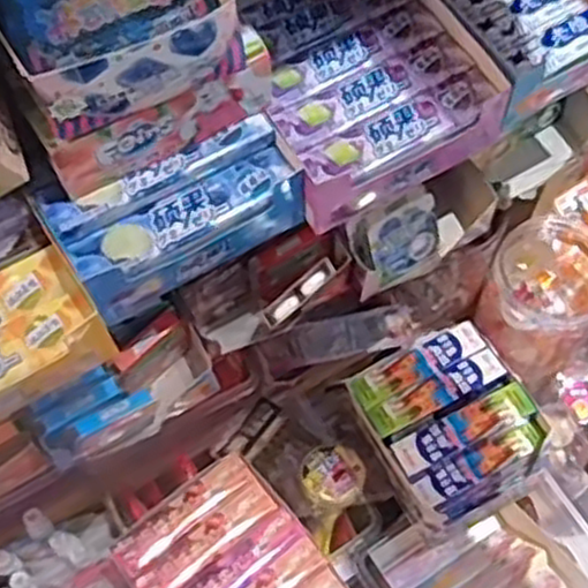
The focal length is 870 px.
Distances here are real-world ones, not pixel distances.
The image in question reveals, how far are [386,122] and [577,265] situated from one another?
19.39 inches

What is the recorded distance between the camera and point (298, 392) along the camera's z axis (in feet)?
2.637

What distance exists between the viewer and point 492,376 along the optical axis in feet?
2.416

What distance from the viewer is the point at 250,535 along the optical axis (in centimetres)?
70.6

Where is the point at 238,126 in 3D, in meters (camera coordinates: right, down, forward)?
(-0.029, -0.092, 0.479)

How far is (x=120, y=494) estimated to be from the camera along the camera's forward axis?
0.766 meters

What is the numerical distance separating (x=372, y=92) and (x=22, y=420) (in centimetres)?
28.6

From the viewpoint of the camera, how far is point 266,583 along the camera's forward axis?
0.691 meters

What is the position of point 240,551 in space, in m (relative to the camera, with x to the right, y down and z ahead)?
(-0.041, 0.207, 0.701)

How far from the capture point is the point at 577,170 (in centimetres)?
98.4

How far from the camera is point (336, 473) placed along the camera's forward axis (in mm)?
789

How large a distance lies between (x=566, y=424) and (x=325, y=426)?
277 mm

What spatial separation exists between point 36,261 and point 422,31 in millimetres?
258

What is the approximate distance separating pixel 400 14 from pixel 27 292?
0.270m

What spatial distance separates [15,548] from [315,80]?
0.489 m

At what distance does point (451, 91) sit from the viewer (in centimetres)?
49.6

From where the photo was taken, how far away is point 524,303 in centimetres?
78.0

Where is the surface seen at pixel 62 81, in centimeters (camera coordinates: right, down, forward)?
(-9.9, -9.2, 38.5)
